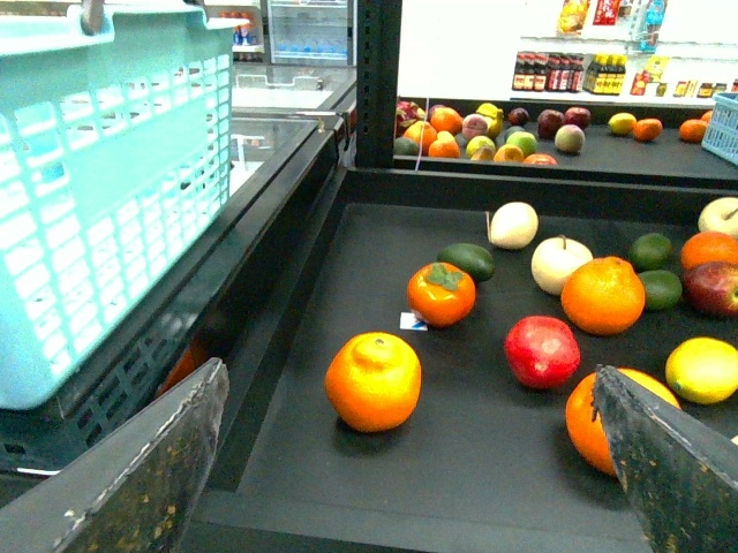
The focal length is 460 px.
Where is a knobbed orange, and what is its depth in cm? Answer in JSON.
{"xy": [371, 380], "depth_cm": 45.3}
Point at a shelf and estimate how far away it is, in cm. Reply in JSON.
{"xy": [438, 497], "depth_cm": 42.5}
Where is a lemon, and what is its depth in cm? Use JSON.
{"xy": [701, 369], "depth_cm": 50.2}
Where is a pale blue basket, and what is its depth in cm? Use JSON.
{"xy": [104, 174], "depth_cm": 28.4}
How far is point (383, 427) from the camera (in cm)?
46.3
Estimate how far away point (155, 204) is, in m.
0.355
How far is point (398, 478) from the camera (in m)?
0.439
